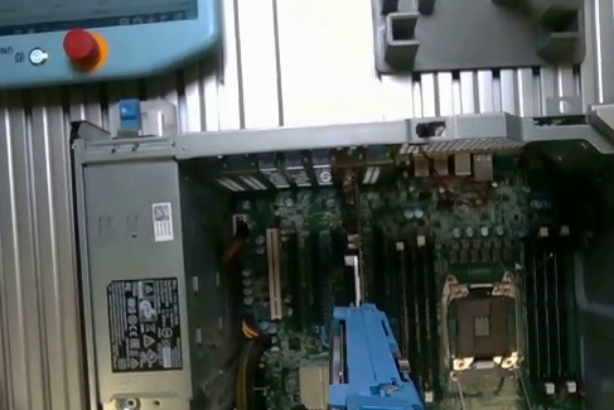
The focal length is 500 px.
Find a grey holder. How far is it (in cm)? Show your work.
Location: (448, 13)
Endpoints: (373, 15), (581, 15)
Size in the image = 581 - 373 = 208 px
Physical size: about 19.3 cm
Distance from the camera = focal length * physical size / size in the image = 500 * 19.3 / 208 = 46.4 cm
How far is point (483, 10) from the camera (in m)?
0.486
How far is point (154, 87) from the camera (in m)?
0.501
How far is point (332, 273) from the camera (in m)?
0.485
